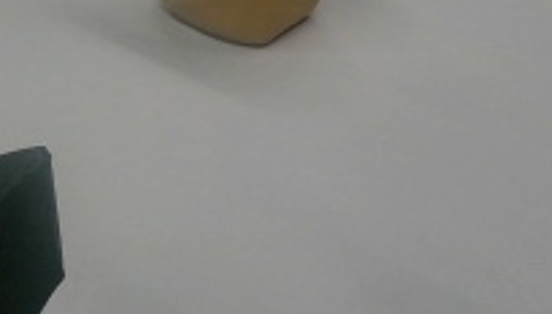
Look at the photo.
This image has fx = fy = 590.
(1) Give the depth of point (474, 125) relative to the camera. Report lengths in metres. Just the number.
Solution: 0.248
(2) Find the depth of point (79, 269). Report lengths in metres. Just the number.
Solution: 0.187
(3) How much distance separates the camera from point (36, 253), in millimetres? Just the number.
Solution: 82
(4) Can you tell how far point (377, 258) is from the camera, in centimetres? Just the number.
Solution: 19.4
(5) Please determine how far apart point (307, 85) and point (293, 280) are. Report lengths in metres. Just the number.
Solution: 0.106
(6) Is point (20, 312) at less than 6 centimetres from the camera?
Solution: No.
